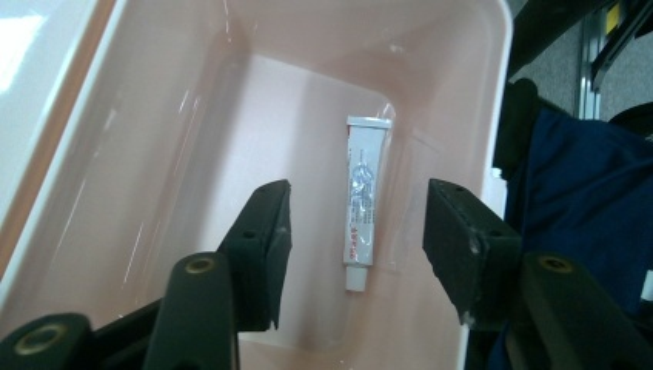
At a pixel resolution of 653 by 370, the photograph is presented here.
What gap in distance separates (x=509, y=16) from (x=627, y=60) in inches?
56.20

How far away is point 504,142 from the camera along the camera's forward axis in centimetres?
33.1

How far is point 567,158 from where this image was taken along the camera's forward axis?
32.6 centimetres

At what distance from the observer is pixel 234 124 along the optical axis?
246 millimetres

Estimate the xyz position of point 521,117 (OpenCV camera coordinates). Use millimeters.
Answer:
(197, -68, 336)

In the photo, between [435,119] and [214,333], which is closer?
[214,333]

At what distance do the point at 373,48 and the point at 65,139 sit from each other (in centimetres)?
18.2

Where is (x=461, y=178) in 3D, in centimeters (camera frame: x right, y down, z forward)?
(6.4, -0.3, 15.9)

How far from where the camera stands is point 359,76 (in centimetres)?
25.5

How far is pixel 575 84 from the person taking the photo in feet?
3.722

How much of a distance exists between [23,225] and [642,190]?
44.2 centimetres

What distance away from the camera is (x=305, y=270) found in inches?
9.59

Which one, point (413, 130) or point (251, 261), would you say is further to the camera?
point (413, 130)

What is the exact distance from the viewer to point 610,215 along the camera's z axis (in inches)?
12.01

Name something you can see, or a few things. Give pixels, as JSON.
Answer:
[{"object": "pink box", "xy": [153, 154]}]

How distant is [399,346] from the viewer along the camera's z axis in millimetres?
193

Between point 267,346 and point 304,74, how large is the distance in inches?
7.99

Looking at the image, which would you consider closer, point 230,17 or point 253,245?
point 253,245
